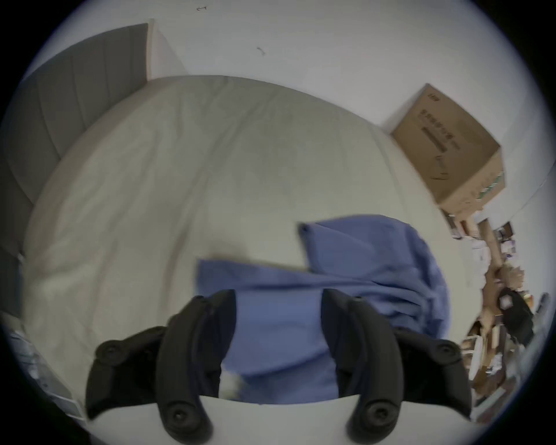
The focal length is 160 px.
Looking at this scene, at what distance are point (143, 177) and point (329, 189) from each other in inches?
13.84

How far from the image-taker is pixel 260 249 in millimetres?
220

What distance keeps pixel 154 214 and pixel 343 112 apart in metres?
0.91

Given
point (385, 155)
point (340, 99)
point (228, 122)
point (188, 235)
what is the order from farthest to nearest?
point (340, 99), point (385, 155), point (228, 122), point (188, 235)

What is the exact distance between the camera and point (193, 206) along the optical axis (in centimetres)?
22.1

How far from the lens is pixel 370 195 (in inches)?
14.11

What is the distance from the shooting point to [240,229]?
226 mm

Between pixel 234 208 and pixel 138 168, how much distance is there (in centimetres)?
20.8

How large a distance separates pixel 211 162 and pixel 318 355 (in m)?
0.35

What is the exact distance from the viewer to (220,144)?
0.30 metres

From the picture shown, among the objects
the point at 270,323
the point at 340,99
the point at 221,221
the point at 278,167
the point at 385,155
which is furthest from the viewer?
the point at 340,99

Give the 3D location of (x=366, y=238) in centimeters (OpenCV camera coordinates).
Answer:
(16.7, 2.8, 28.5)

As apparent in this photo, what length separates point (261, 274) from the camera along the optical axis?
19.6cm

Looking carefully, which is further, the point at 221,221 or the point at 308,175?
the point at 308,175

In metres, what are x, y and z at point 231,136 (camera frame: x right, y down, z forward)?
(-0.103, -0.189, 0.319)

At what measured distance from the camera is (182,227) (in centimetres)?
20.1

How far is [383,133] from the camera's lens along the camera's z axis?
2.517 feet

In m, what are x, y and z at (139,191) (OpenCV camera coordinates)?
(-0.225, -0.051, 0.203)

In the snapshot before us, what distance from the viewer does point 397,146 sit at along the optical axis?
74.5 cm

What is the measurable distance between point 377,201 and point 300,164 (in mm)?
211

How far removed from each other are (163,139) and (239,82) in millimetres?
524

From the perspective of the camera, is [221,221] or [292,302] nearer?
[292,302]

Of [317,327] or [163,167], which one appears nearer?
[317,327]
